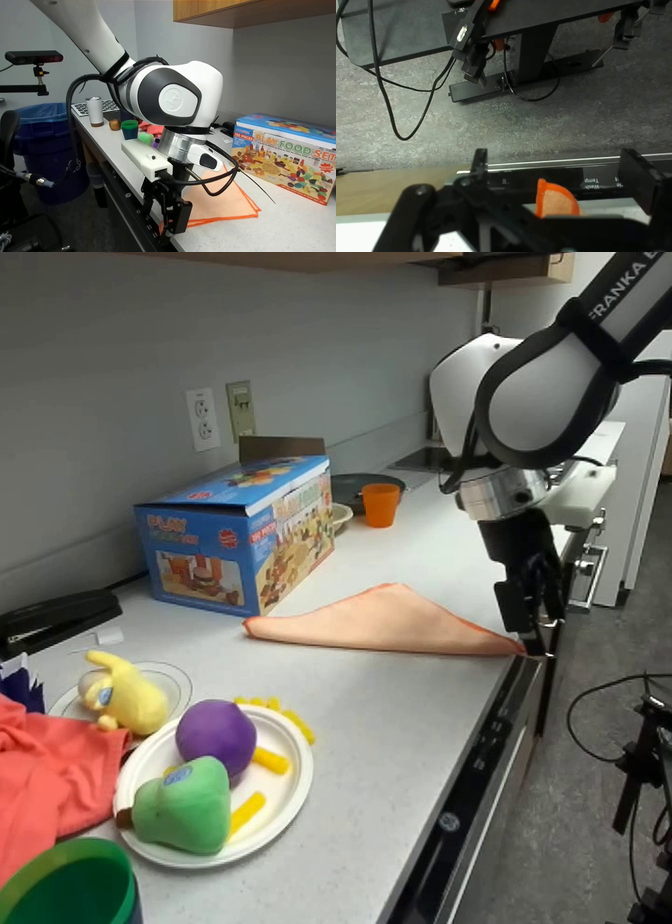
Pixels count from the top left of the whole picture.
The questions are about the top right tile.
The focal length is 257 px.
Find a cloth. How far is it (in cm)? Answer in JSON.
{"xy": [557, 202], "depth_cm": 18.2}
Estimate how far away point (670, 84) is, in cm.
105.8
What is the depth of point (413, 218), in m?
0.092
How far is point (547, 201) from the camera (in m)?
0.185
